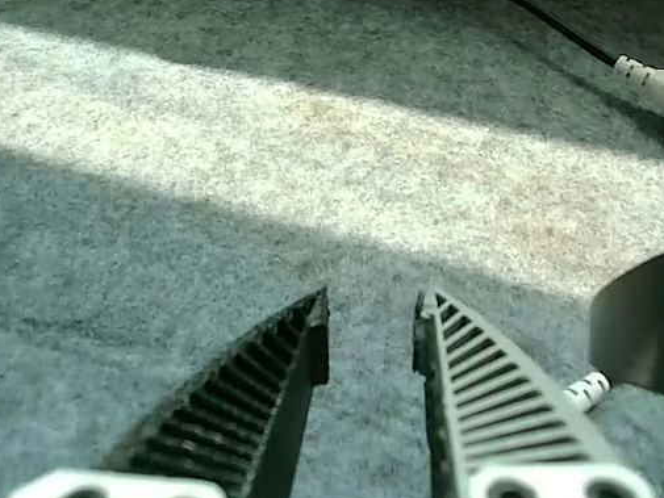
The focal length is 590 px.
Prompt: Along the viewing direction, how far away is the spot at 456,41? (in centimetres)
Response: 27.2 centimeters.

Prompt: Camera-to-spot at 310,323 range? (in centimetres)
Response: 11.9 centimeters.

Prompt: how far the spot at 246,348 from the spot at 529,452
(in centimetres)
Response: 5.3 centimeters.

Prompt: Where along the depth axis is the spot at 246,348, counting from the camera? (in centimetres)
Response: 11.2 centimeters.

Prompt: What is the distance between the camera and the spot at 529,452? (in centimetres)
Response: 8.2 centimeters.

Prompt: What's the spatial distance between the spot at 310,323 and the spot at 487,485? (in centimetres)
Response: 5.2 centimeters.

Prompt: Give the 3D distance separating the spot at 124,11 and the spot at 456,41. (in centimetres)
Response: 15.3 centimeters.

